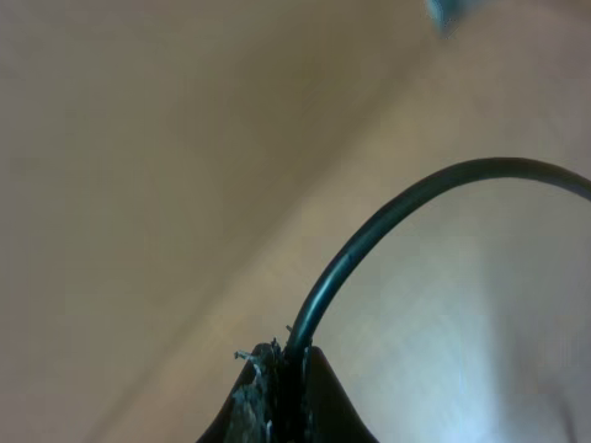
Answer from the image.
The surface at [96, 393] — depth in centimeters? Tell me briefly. Somewhere near 41.5cm.
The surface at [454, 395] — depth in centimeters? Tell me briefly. Somewhere near 30.5cm.
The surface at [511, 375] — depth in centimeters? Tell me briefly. Somewhere near 29.0cm.
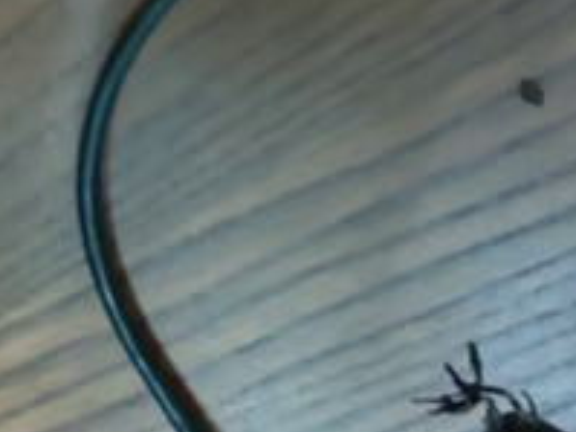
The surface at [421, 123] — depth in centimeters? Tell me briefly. Somewhere near 18.8cm.
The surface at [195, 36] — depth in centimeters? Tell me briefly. Somewhere near 17.8cm.
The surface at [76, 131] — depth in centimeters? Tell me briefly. Somewhere near 18.6cm.
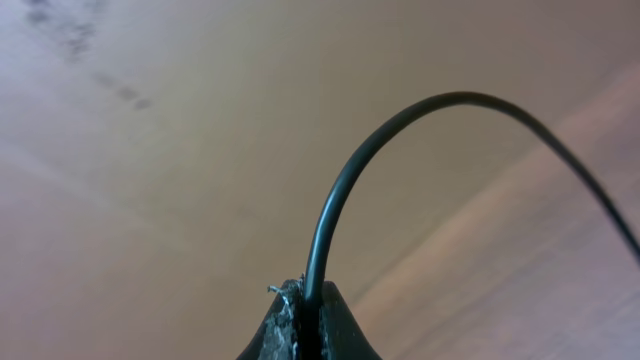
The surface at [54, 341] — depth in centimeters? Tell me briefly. Somewhere near 66.5cm.
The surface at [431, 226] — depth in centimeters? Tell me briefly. Somewhere near 59.5cm.
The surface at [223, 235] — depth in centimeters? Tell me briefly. Somewhere near 57.7cm.
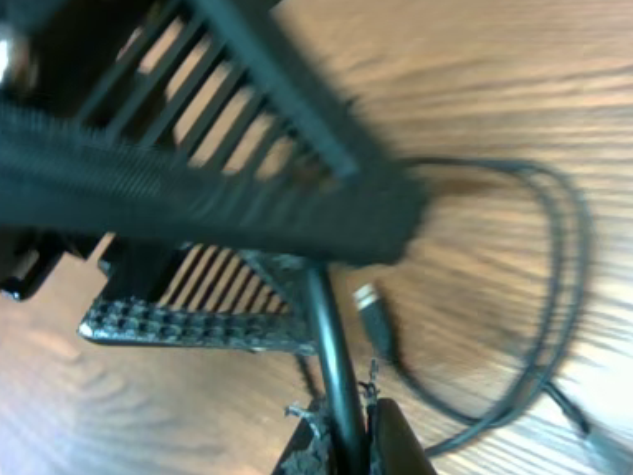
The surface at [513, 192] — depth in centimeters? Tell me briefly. Somewhere near 28.4cm.
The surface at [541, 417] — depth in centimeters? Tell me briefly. Somewhere near 24.3cm.
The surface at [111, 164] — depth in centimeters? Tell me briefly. Somewhere near 7.5cm.
